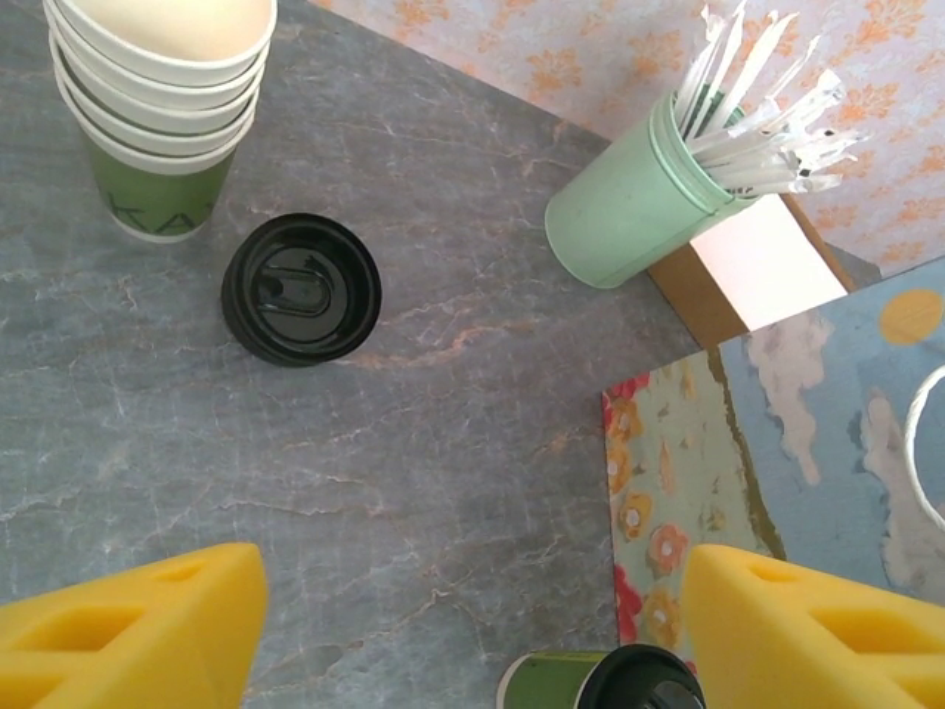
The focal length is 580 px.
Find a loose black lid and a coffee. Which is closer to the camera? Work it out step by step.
Loose black lid: pixel (301, 288), depth ≈ 35.6 cm
Coffee: pixel (606, 683), depth ≈ 29.4 cm
Compare the depths: 29.4 < 35.6
Closer to the camera: coffee
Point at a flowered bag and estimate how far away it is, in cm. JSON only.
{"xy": [768, 443], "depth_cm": 35.2}
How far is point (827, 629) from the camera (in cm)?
6.6
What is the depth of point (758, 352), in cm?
36.8
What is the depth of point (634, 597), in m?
0.426
